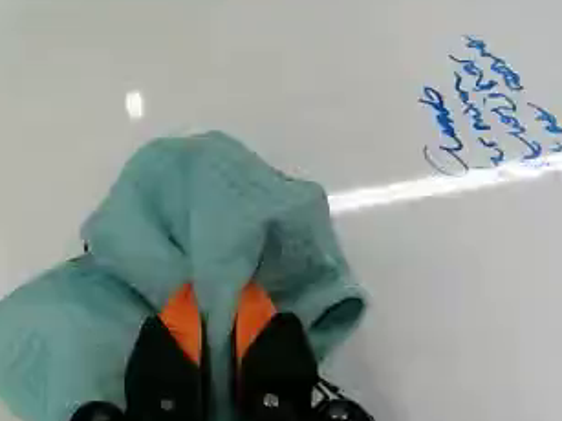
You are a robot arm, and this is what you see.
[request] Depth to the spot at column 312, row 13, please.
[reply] about 33.6 cm
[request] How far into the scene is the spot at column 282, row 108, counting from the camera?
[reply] about 29.5 cm
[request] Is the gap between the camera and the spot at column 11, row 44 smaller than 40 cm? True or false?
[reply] true
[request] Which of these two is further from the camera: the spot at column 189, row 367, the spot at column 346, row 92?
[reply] the spot at column 346, row 92
